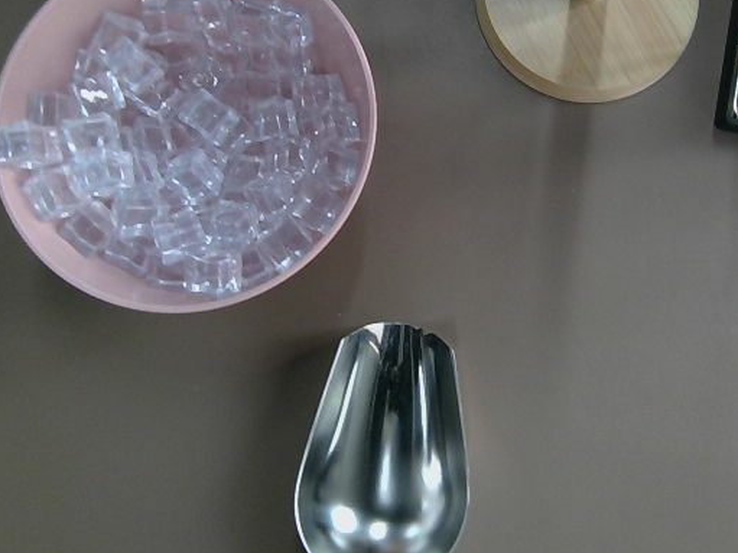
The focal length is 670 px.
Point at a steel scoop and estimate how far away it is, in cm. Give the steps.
Position in the image: (383, 474)
Opposite edges: (306, 445), (464, 445)
Size in the image = 464 - 306 = 158 px
True size: about 9.3 cm
Distance = focal length * true size / size in the image = 670 * 9.3 / 158 = 39.4 cm
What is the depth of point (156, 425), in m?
0.42
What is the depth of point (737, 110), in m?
0.45
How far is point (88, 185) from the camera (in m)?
0.37
